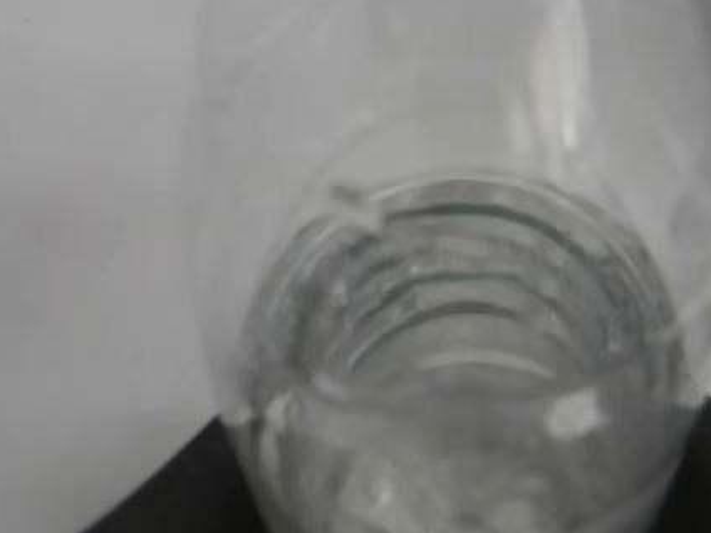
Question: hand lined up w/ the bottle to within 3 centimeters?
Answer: Yes

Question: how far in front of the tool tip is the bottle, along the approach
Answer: 13 centimeters

